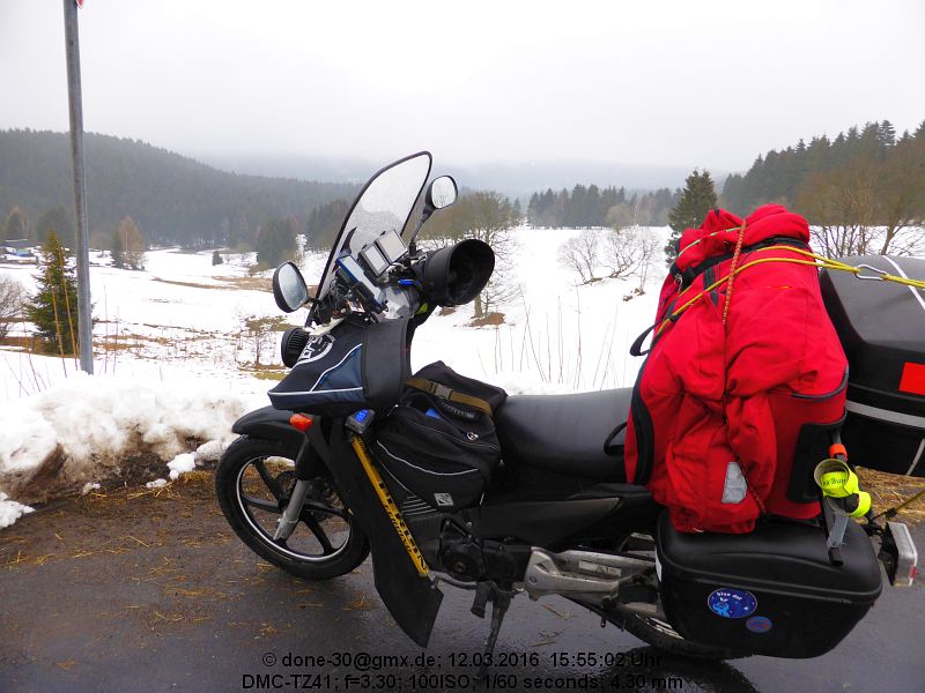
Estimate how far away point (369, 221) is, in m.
1.538
